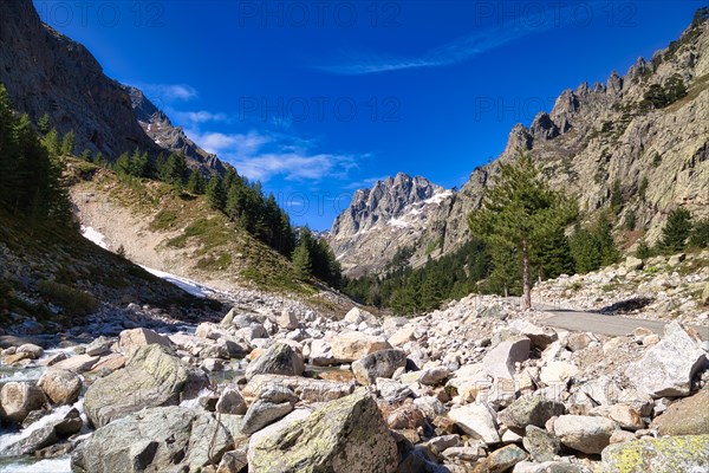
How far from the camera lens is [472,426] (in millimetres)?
8938

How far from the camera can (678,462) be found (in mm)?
5586

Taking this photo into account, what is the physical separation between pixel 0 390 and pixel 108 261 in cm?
3668

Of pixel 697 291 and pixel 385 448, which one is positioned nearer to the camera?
pixel 385 448

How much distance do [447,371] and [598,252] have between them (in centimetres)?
6961

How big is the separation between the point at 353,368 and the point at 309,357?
4.02 meters

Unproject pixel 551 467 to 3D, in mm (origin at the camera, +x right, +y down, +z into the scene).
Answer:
(3380, 3969, 6844)

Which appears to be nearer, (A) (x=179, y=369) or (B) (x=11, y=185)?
(A) (x=179, y=369)

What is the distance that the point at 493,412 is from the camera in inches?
361

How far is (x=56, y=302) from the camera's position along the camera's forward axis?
24672 mm

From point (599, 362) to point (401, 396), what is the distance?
5.59m

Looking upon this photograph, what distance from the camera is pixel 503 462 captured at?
7.75m

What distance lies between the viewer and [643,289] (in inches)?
1151

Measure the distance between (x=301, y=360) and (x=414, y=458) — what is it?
27.0 ft

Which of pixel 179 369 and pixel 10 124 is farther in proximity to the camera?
pixel 10 124

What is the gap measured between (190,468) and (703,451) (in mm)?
8498

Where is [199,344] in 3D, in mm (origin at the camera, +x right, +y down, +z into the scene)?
(-7168, 4988, 18375)

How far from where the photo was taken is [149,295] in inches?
1547

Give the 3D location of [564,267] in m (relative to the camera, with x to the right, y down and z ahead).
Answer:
(34.72, 5.18, 65.94)

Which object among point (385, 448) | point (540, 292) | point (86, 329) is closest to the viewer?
point (385, 448)

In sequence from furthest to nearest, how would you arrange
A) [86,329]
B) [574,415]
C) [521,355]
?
1. [86,329]
2. [521,355]
3. [574,415]

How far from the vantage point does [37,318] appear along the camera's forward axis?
21375mm

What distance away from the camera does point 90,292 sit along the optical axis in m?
30.3
